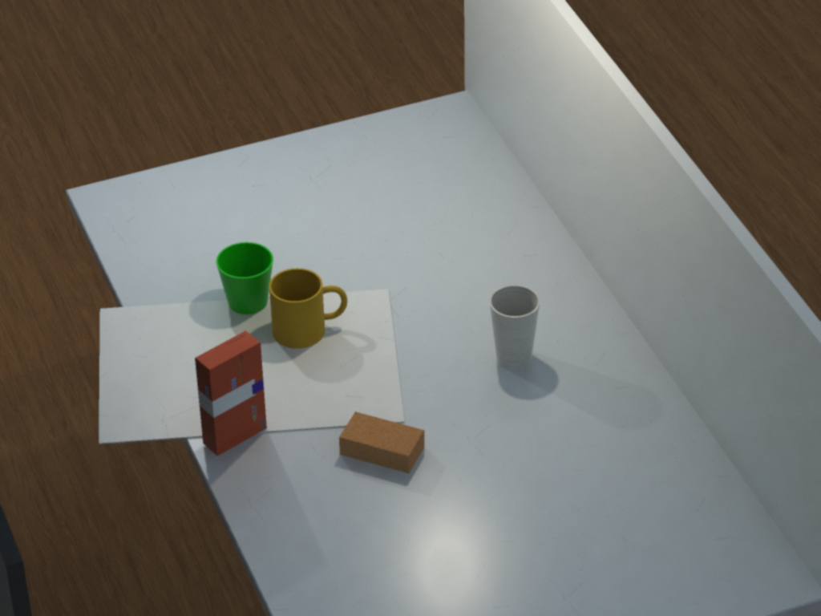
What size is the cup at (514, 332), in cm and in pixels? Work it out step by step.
Actual span ≈ 12.7 cm
Endpoints: (514, 285), (514, 370)
Span in pixels = 370 - 285 = 85 px
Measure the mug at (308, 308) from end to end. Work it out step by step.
Actual span ≈ 11.6 cm
Endpoints: (308, 269), (308, 346)
Span in pixels = 346 - 269 = 77 px
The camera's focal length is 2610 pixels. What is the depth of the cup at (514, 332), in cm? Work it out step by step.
Distance from the camera = focal length * actual span / span in pixels = 2610 * 12.7 / 85 = 390.0 cm
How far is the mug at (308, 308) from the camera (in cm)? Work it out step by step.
Distance from the camera = focal length * actual span / span in pixels = 2610 * 11.6 / 77 = 393.2 cm
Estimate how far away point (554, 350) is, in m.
3.931
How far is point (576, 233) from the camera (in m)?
4.108
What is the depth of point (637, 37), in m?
5.802
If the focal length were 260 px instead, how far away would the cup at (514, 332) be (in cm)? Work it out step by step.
Distance from the camera = focal length * actual span / span in pixels = 260 * 12.7 / 85 = 38.8 cm
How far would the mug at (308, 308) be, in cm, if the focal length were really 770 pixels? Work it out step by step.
Distance from the camera = focal length * actual span / span in pixels = 770 * 11.6 / 77 = 116.0 cm
